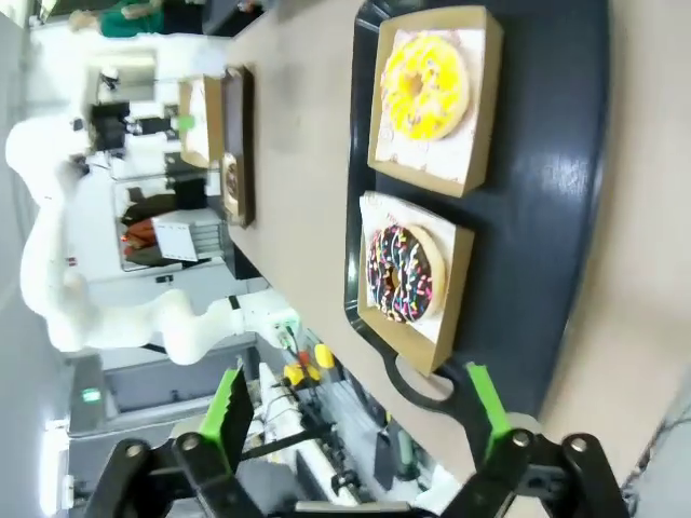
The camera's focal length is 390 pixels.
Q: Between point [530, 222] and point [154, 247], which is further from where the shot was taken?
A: Point [154, 247].
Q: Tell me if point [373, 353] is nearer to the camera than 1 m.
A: Yes.
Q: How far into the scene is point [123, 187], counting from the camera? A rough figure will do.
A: 3.6 m.
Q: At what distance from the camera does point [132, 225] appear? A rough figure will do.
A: 3.7 m.
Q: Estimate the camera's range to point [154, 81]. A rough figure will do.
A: 3.3 m.
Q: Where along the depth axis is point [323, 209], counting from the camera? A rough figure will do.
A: 0.6 m.
